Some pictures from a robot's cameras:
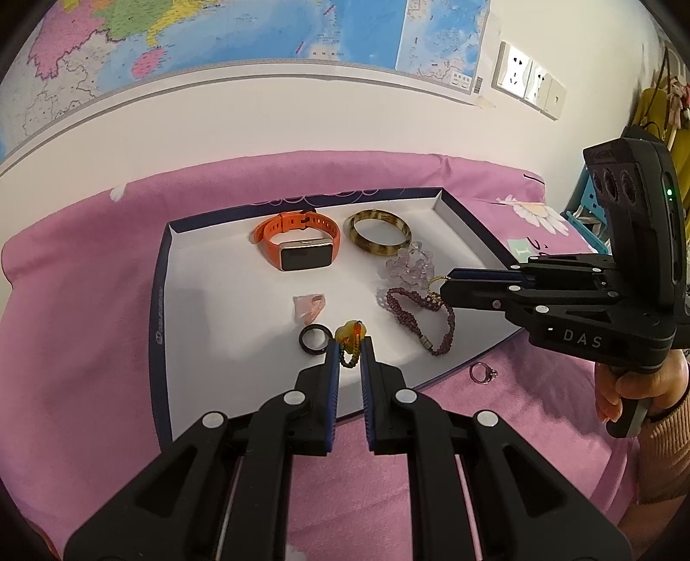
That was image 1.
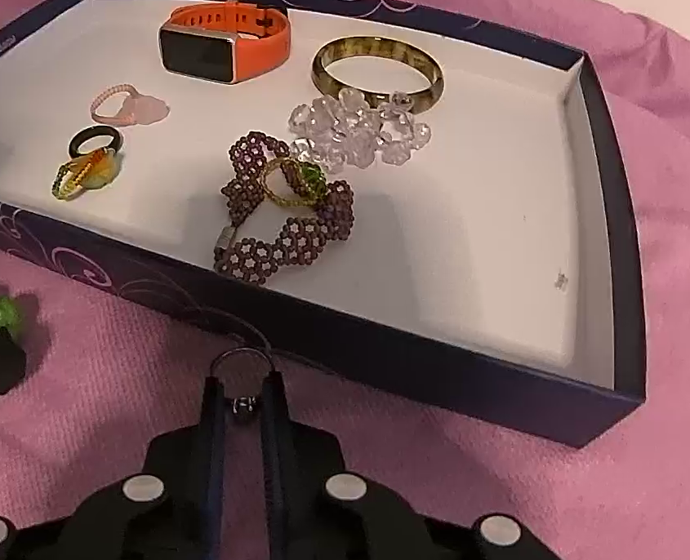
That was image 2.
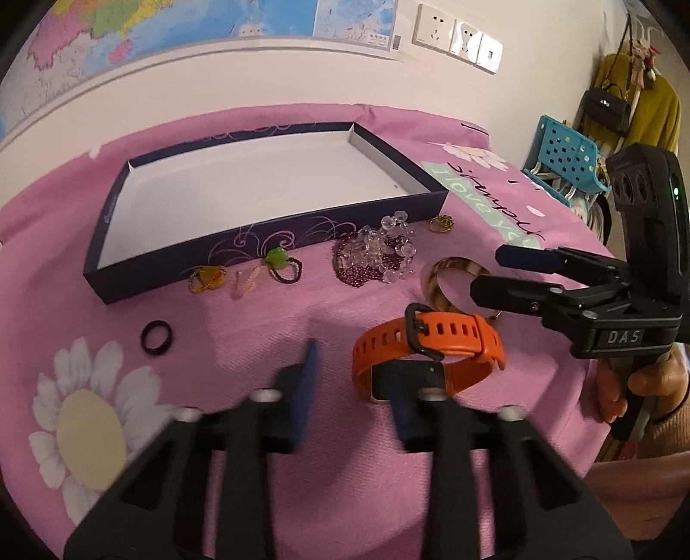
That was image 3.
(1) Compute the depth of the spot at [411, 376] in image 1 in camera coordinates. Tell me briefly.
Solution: 0.163 m, roughly.
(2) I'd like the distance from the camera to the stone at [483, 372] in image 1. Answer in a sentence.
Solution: I'd say 0.170 m.
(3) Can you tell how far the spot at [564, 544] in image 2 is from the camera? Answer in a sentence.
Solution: It's about 0.111 m away.
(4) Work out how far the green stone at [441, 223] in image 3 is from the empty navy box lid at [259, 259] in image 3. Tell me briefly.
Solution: About 0.164 m, straight-line.
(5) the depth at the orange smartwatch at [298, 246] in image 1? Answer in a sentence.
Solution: I'd say 0.195 m.
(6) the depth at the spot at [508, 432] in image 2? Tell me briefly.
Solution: 0.129 m.
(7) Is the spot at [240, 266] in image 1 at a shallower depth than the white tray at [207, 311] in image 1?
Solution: No.
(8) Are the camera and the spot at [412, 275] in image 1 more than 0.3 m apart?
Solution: No.
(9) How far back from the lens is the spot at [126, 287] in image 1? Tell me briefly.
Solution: 0.174 m from the camera.
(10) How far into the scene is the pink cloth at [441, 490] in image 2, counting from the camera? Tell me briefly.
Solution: Approximately 0.119 m.
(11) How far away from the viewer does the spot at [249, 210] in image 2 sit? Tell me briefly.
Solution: Somewhere near 0.166 m.
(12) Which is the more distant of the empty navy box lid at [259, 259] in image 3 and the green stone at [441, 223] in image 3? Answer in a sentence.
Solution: The green stone is deeper.
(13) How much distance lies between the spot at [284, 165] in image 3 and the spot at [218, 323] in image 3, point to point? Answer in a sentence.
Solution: I get 0.198 m.
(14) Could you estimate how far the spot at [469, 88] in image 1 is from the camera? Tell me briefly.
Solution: Somewhere near 0.284 m.
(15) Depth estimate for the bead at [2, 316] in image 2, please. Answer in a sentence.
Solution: It's about 0.119 m away.
